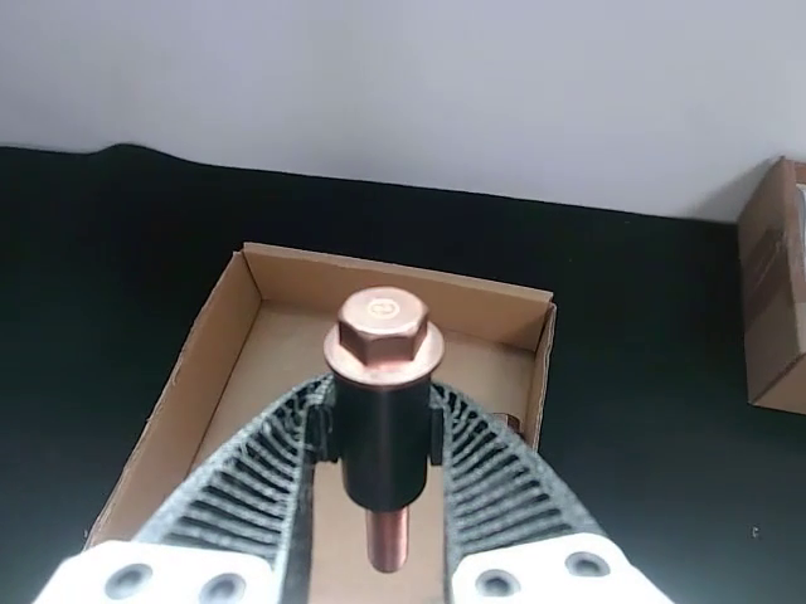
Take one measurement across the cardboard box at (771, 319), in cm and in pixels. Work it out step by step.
Actual span ≈ 12.7 cm
Opposite edges: (771, 167), (771, 407)
Span in pixels = 407 − 167 = 240 px
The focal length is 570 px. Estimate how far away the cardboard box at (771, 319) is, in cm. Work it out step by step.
Distance = focal length × actual span / span in pixels = 570 × 12.7 / 240 = 30.2 cm
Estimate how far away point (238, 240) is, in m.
0.357
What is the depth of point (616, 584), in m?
0.074
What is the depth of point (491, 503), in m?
0.091
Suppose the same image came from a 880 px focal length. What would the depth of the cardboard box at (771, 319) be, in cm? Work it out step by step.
Distance = focal length × actual span / span in pixels = 880 × 12.7 / 240 = 46.6 cm
